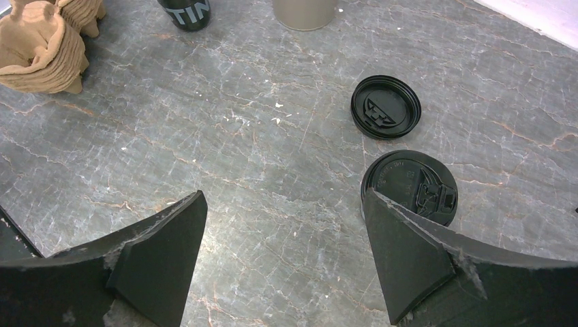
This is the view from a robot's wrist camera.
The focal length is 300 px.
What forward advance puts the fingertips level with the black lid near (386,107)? 0.232 metres
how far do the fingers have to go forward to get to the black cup 0.377 metres
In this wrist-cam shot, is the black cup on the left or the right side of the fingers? left
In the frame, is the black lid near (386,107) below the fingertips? no
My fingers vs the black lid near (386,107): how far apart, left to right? right by 0.136 metres
